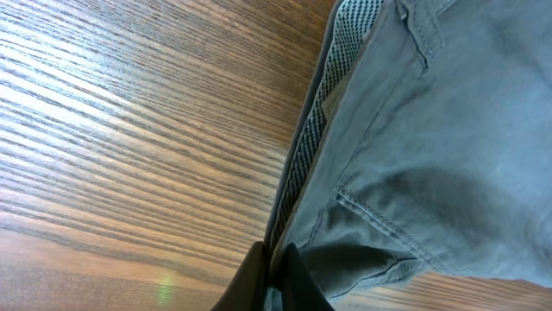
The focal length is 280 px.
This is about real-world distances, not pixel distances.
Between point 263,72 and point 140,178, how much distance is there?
85 mm

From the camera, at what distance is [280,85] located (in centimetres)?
12.3

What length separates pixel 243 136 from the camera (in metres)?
0.138

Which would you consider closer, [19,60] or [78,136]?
[19,60]

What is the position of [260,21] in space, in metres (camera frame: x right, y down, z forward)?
(-0.006, -0.051, 0.105)

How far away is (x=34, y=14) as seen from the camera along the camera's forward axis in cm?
9.4

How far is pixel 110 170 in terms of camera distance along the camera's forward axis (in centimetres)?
14.0

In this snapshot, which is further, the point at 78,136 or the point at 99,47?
the point at 78,136

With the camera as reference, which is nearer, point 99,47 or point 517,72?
point 99,47

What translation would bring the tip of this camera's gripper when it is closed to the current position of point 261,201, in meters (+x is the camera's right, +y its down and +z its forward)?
(-0.008, -0.006, 0.075)

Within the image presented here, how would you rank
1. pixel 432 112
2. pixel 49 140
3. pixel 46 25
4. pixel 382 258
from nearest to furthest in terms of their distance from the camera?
pixel 46 25, pixel 49 140, pixel 432 112, pixel 382 258

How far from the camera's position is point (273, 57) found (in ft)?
0.377

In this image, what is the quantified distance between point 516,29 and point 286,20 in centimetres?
10.5

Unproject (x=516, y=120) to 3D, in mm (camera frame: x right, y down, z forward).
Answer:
(137, -20, 159)

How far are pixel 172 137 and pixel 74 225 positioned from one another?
89 mm

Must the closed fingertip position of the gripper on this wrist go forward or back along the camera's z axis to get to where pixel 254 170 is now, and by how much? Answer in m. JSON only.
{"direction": "forward", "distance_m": 0.058}

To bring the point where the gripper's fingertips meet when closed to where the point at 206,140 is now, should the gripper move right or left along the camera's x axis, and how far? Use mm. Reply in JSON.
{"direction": "left", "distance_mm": 33}

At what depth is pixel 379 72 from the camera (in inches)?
4.93

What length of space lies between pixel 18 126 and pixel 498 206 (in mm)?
294

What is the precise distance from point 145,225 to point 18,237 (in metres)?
0.071

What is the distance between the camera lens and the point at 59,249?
0.571 ft

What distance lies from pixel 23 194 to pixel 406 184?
21.4 centimetres

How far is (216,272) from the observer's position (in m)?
0.216

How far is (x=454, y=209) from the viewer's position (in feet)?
0.646

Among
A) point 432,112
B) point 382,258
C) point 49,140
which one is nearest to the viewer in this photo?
point 49,140

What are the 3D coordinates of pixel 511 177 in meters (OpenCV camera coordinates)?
(0.162, 0.015, 0.190)

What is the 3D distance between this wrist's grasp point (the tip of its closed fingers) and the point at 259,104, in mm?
66
